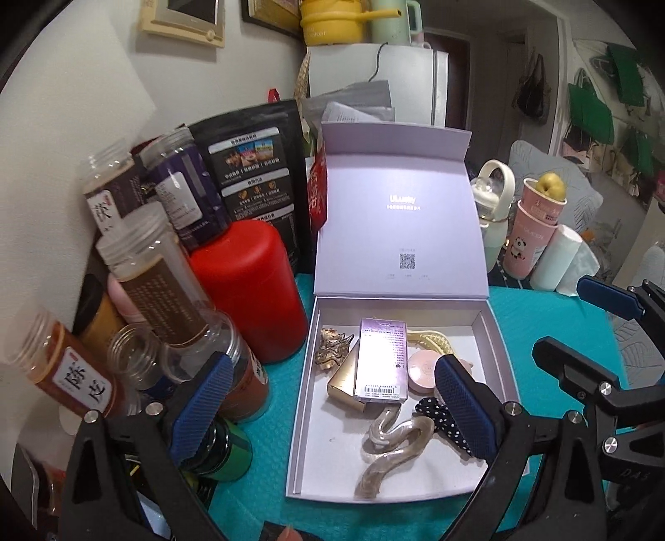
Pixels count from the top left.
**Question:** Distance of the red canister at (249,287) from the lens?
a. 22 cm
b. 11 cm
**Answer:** a

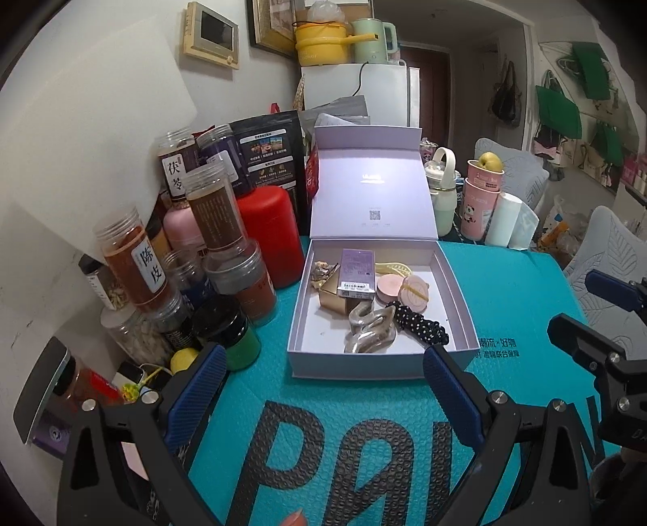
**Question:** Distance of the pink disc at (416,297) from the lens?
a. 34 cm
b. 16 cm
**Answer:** a

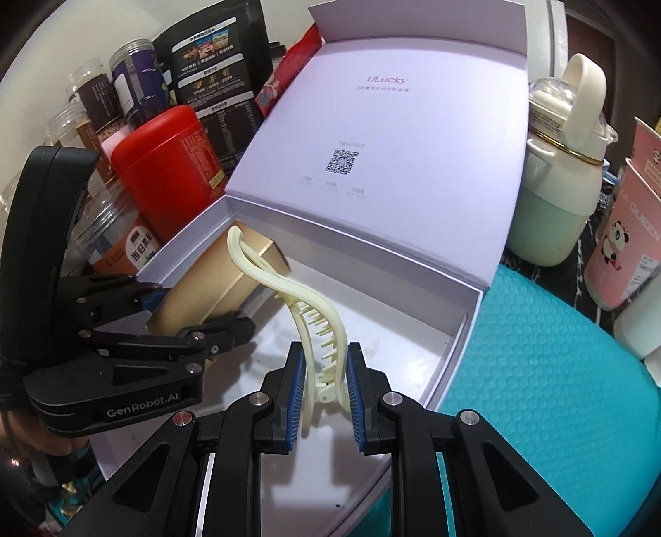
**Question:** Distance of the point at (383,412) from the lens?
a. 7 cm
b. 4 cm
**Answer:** a

